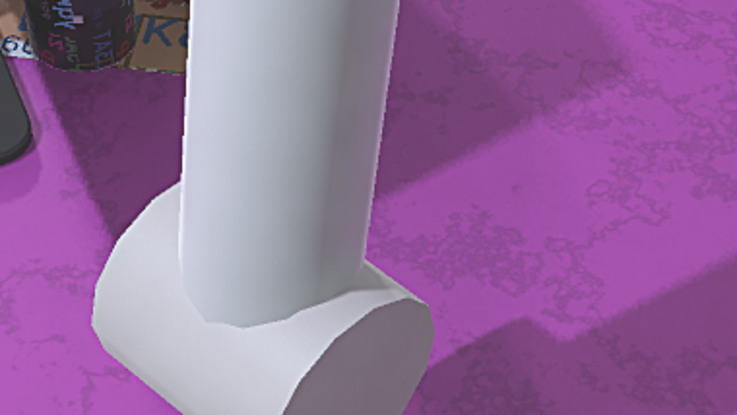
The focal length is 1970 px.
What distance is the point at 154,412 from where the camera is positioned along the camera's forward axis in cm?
106.9

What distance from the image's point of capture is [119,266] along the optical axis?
858 mm

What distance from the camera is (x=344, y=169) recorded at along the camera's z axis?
77.6 centimetres

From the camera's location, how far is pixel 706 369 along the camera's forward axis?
109.4cm

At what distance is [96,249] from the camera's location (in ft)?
3.77
